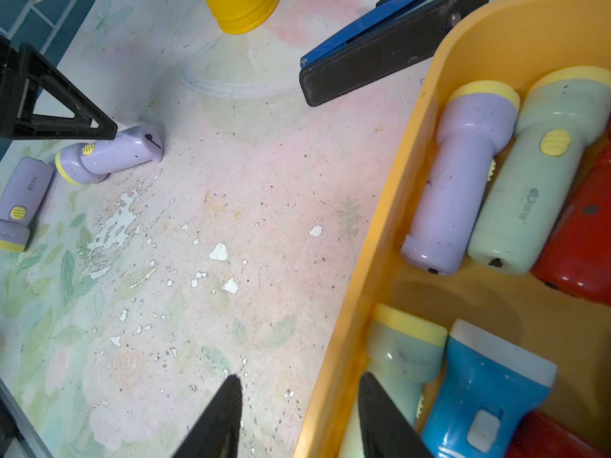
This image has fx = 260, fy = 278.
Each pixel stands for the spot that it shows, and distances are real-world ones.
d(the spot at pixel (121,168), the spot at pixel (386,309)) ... 0.322 m
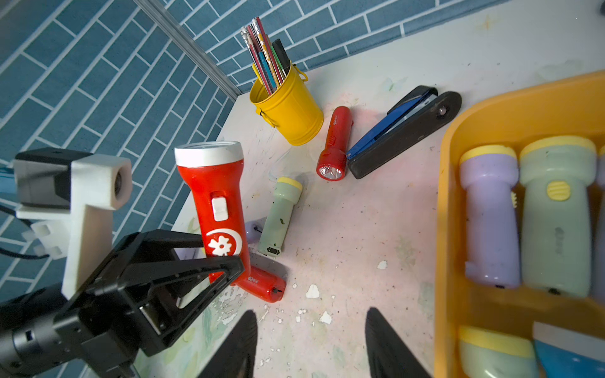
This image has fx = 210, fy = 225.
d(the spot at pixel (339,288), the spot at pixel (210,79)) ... 0.738 m
